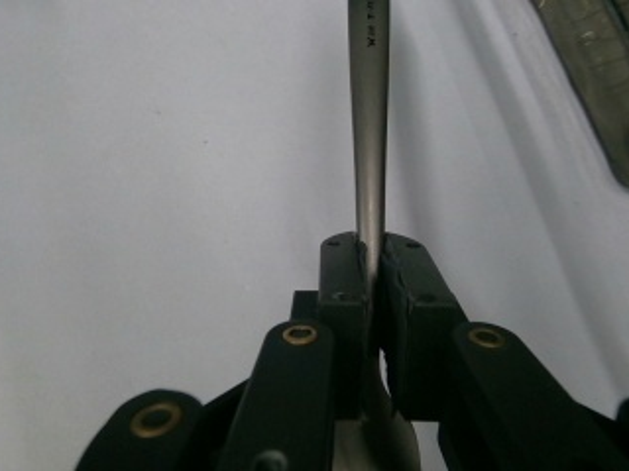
Ranking pixel <325, 244> and pixel <22, 156> by depth, the farther comes out as pixel <22, 156>.
The estimated distance from the slim silver metal utensil handle at <368, 126> to pixel <22, 156> is 5 inches.
Going straight from pixel <468, 48> to pixel <252, 36> covers 3 inches.
Relative to the camera, pixel <162, 309> is deeper than the slim silver metal utensil handle at <368, 126> by 2 inches.
The real-world distance between pixel <272, 195> and pixel <325, 244> is approximately 2 inches.
The distance from the camera to pixel <394, 226> is 6 inches.
The range from the camera to pixel <468, 48> is 6 inches.
The range from the camera to pixel <252, 36> is 6 inches.
